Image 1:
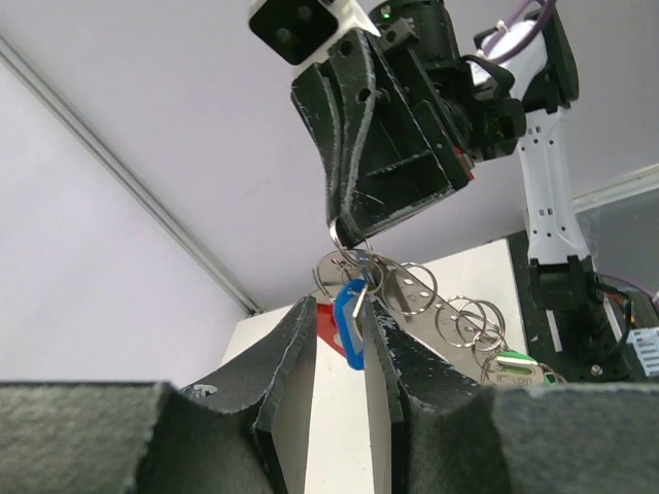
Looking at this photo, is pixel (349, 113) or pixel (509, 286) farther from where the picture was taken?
pixel (509, 286)

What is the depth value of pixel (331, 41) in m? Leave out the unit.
0.253

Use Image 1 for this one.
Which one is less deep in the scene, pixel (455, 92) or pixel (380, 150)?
pixel (380, 150)

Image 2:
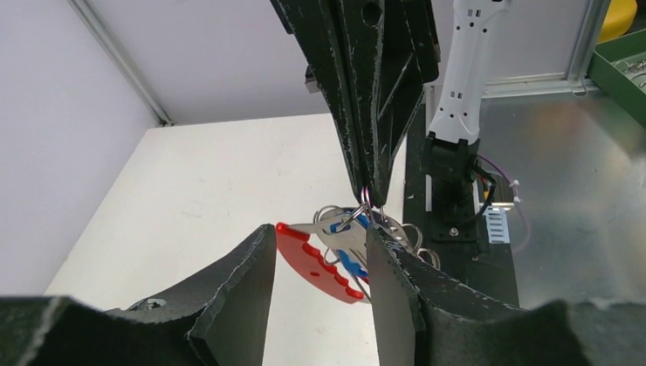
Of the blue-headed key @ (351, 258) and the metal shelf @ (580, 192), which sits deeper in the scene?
metal shelf

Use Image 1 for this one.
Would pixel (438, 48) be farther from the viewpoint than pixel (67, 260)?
no

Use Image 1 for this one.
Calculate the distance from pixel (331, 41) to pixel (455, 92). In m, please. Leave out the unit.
0.103

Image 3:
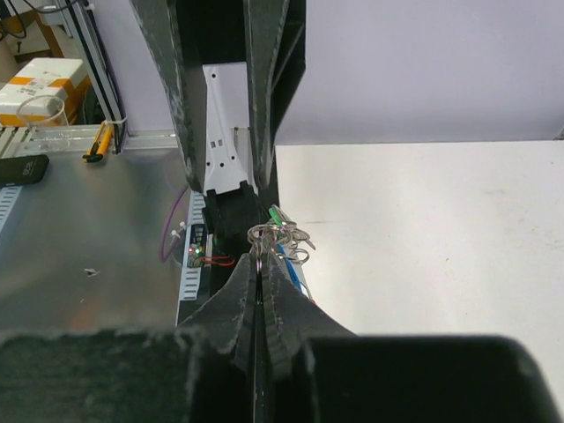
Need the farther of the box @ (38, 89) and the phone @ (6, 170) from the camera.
box

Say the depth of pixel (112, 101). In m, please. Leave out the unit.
0.748

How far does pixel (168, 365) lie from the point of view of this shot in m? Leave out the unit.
0.031

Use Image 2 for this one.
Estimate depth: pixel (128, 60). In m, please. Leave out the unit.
0.930

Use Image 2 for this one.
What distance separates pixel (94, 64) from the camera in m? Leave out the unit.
0.868

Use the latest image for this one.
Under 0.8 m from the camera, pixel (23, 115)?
no

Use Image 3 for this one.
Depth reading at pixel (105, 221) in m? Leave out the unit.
0.671

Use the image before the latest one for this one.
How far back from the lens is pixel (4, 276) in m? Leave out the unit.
0.683

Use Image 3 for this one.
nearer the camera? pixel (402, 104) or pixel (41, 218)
pixel (41, 218)

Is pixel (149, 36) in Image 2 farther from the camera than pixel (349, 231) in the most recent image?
yes

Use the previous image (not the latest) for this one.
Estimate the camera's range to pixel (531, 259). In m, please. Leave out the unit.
0.558

